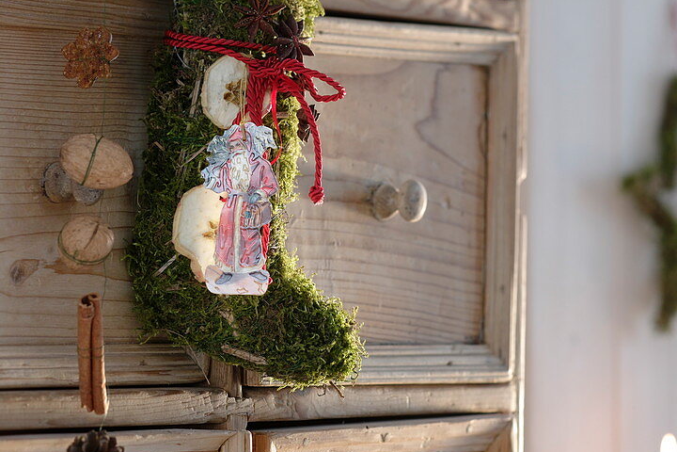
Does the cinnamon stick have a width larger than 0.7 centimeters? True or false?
True.

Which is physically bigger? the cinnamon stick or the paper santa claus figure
The paper santa claus figure.

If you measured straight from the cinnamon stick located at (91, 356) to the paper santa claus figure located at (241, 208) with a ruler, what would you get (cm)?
14.1 centimeters.

